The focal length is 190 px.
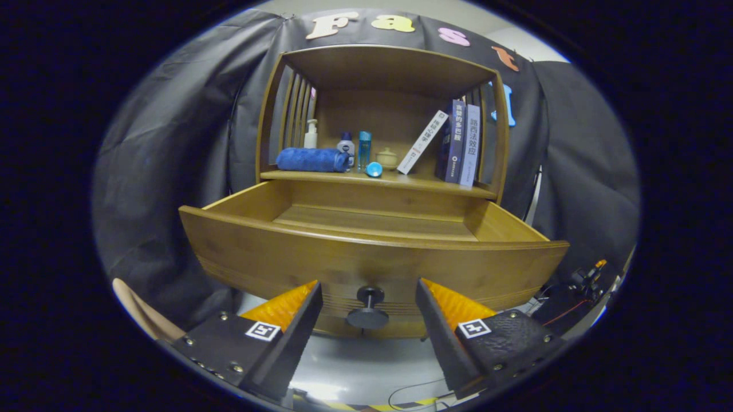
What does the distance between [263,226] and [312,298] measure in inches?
3.36

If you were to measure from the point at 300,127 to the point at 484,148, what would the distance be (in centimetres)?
54.5

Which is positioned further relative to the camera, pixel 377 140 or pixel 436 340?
pixel 377 140

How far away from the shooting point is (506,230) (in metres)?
0.28

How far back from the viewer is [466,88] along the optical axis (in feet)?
1.34

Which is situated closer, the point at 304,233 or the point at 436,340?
the point at 436,340

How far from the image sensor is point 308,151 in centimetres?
39.7

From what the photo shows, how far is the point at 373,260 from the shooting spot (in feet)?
0.49

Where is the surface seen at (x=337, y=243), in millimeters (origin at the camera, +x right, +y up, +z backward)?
(-27, -27, -146)

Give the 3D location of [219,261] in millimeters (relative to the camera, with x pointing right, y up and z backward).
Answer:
(-197, -72, -176)

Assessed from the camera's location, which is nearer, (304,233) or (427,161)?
(304,233)

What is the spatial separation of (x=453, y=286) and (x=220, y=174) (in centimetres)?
81.6

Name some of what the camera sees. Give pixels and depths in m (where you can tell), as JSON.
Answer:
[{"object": "countertop", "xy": [401, 182], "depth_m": 0.358}, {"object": "drawer", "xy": [372, 252], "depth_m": 0.147}, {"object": "blue towel", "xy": [312, 159], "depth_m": 0.391}, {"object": "knob", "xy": [367, 309]}]

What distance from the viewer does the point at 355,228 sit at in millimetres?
405

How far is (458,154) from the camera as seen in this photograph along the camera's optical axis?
41.9 centimetres

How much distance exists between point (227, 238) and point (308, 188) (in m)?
0.33

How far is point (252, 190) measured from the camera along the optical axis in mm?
303

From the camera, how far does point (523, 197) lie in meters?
0.73
